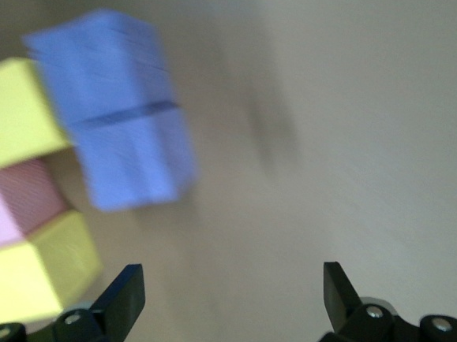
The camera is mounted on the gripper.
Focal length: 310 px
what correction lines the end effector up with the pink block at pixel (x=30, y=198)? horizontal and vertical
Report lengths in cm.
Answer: left: 17.4 cm and up: 1.5 cm
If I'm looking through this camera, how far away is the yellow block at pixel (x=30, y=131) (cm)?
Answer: 20.4 cm
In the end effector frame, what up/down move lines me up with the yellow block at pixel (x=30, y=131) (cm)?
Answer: up: 7.1 cm
